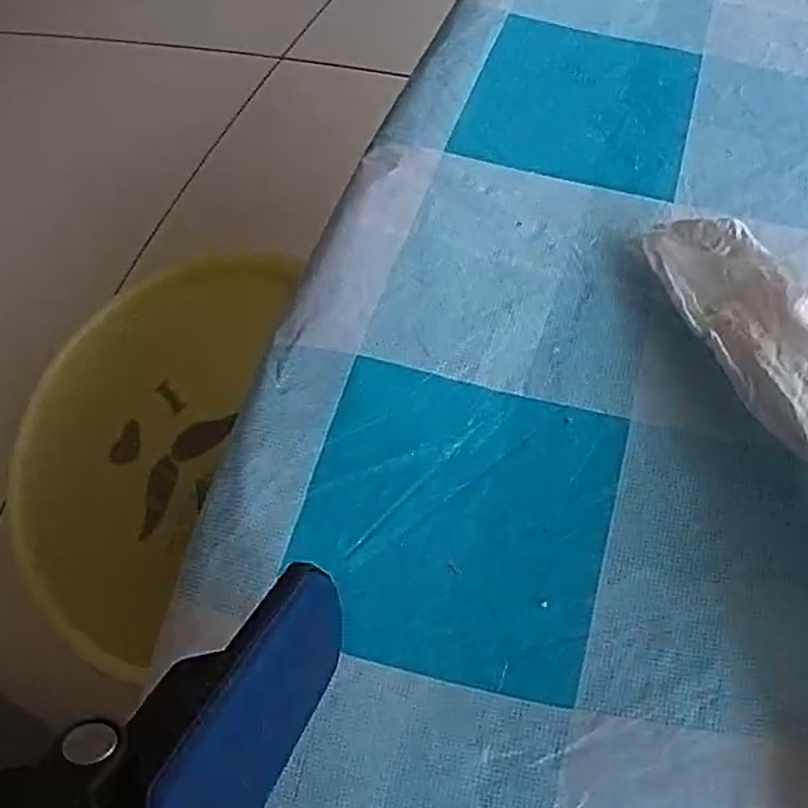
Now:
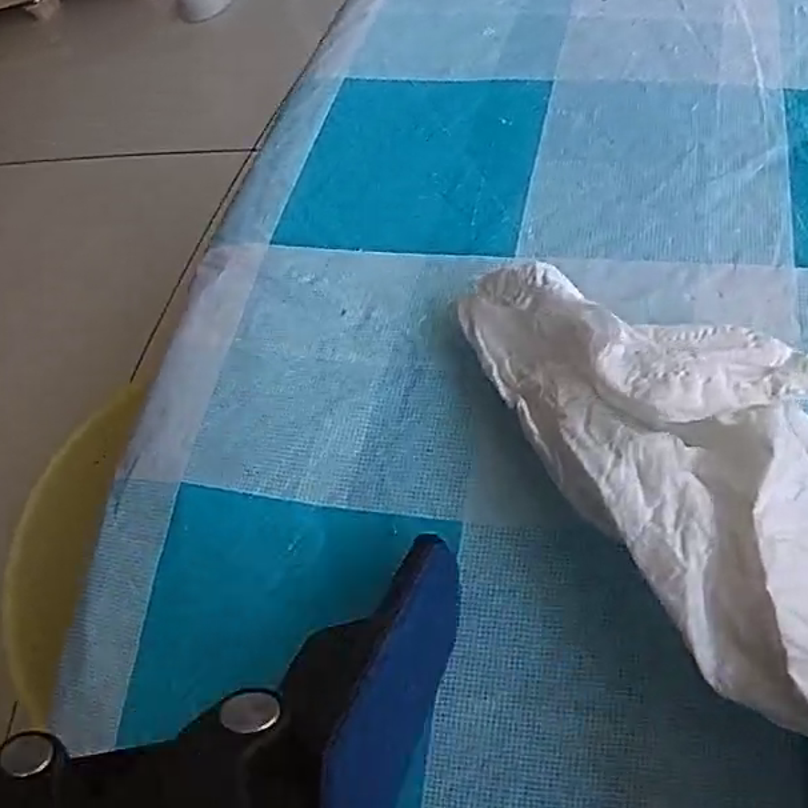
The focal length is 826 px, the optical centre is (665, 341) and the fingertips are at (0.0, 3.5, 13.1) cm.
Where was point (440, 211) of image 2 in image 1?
[604, 150]
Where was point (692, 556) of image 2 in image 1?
out of view
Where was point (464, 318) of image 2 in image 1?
[650, 252]
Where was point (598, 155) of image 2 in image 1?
[743, 127]
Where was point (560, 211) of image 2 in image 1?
[712, 170]
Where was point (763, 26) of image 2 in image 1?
out of view
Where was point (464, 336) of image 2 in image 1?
[650, 268]
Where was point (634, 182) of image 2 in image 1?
[774, 156]
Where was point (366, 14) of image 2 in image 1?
out of view
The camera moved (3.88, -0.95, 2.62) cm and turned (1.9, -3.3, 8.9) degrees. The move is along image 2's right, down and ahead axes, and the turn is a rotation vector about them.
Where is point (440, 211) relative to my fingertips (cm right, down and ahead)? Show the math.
In image 1: (604, 150)
Lens distortion: small
Without the rotation = (604, 150) rotated by (-1.9, 3.3, -8.9) degrees = (625, 187)
Parallax in x = 625 − 440 = 185 px
Pixels from centre = 625 − 665 = -40 px
Depth = (focal length × move right − pixels from centre × move ahead) / parallax = (826 × 3.88 − (-40) × 2.62) / 185 = (3204.88 − (-104.8)) / 185 = 3309.68 / 185 = 17.9 cm
Right of the camera ≈ -5.0 cm
Down from the camera ≈ -2.9 cm
From the fingertips = (right, down, depth) − fingertips = (-5.0, -2.9, 17.9) − (0.0, 3.5, 13.1) = (-5.0, -6.4, 4.8) cm
Would closing now pinch that exact spot? no
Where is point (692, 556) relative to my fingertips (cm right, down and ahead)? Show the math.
In image 1: out of view, so can't triangulate
Depth by eye ≈ 10.4 cm
Right of the camera = (x − centre x) × depth / focal length = (692 − 665) × 10.4 / 826 = 0.3 cm
Down from the camera = (y − centre y) × depth / focal length = (556 − 341) × 10.4 / 826 = 2.7 cm
From the fingertips = (right, down, depth) − fingertips = (0.3, 2.7, 10.4) − (0.0, 3.5, 13.1) = (0.3, -0.8, -2.7) cm
Would closing now pinch that exact spot? maybe
